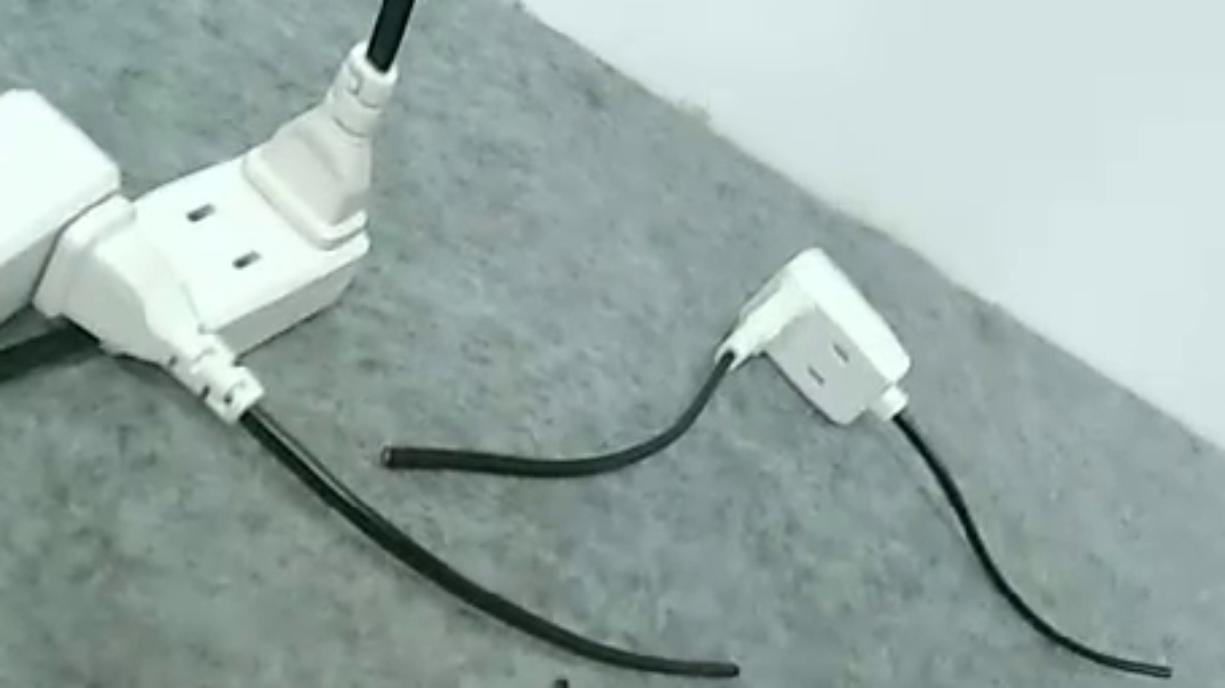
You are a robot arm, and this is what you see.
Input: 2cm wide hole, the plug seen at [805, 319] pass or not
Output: No.
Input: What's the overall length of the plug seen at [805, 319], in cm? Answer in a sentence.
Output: Taking its longest dimension, the plug seen at [805, 319] measures about 5.1cm.
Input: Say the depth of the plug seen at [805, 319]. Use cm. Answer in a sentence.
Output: In camera coordinates, the plug seen at [805, 319] has a depth of 36.8cm.
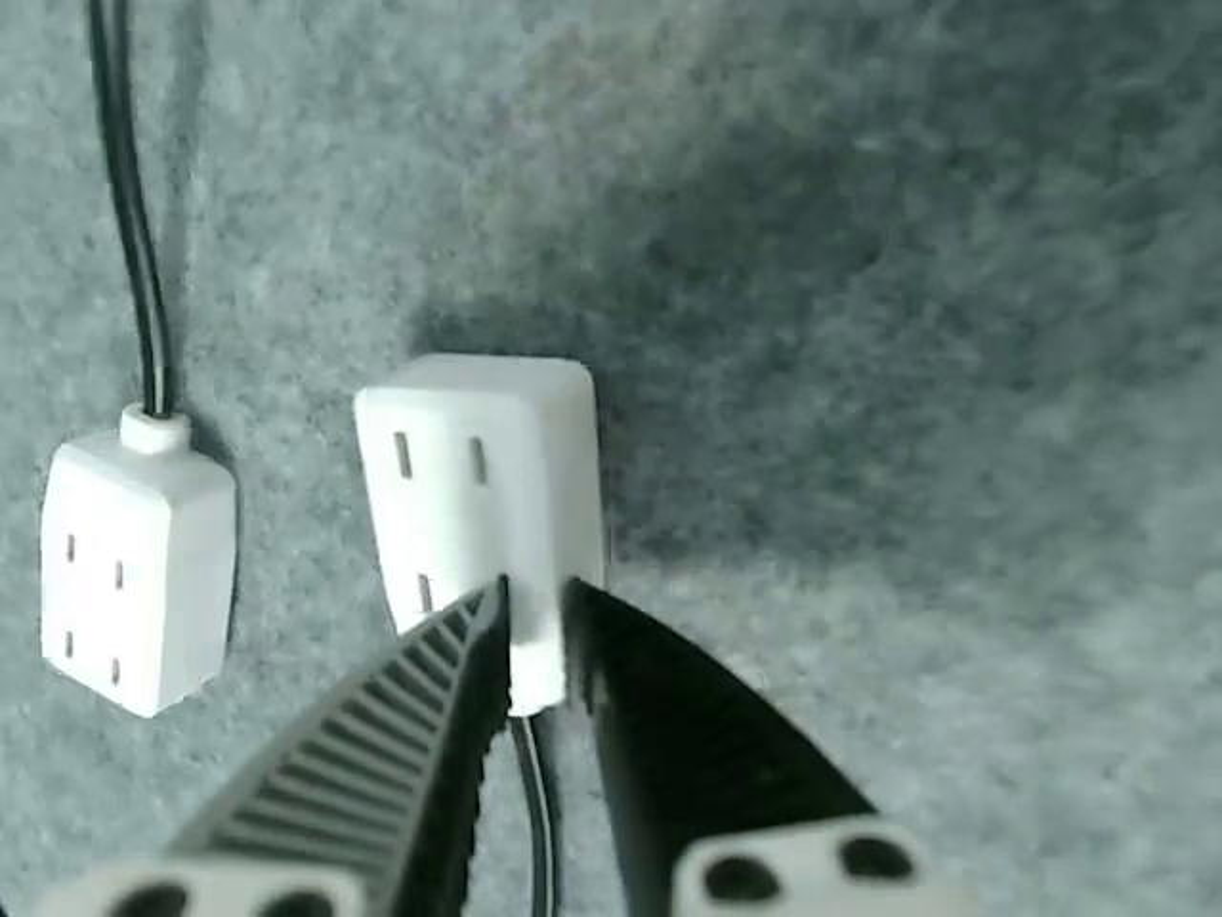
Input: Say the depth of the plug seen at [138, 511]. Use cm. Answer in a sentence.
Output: In camera coordinates, the plug seen at [138, 511] has a depth of 17.8cm.
